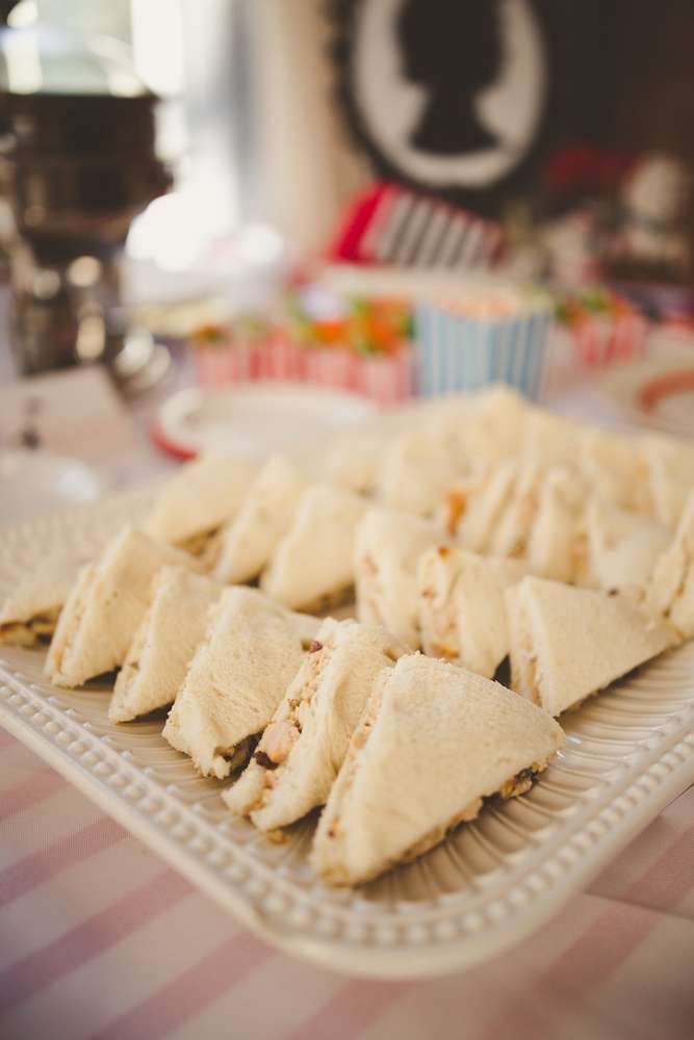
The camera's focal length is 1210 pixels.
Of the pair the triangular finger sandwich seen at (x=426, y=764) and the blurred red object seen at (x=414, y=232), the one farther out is the blurred red object.
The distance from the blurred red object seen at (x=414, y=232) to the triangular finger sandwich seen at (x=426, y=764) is 75.1 cm.
